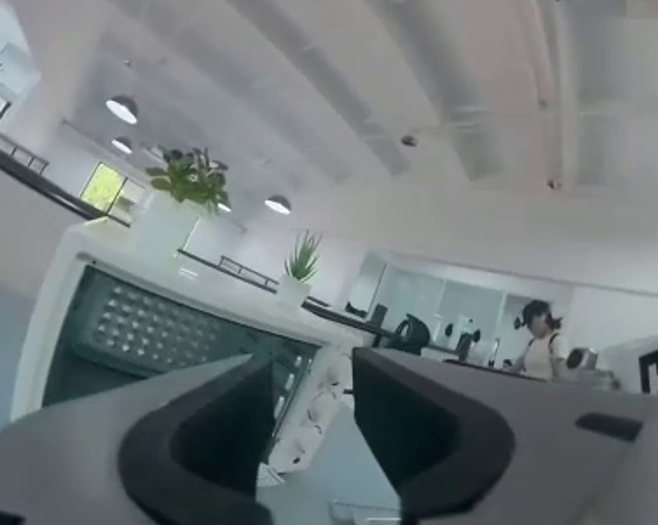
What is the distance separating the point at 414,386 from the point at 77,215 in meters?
0.716

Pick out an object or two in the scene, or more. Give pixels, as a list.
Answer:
- oven [126,334]

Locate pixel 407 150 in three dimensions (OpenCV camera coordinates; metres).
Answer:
(1.215, -1.662, 3.687)

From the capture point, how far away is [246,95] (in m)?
3.368

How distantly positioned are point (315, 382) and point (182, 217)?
11.66 inches

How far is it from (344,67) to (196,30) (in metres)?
2.074

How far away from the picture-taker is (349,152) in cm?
418.9

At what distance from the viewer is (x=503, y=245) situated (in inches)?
123.87

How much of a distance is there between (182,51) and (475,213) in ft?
15.939

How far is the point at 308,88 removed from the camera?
3.085 meters

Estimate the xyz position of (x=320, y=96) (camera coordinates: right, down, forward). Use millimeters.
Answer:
(-98, -2278, 3181)

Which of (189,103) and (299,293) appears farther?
(189,103)

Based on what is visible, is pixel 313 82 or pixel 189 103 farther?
pixel 189 103

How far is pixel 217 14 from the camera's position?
217.1cm

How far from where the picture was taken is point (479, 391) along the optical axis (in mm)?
72

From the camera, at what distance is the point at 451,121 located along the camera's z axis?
2826 millimetres

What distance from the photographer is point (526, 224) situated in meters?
3.026

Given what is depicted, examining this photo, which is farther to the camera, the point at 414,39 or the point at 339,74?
the point at 339,74
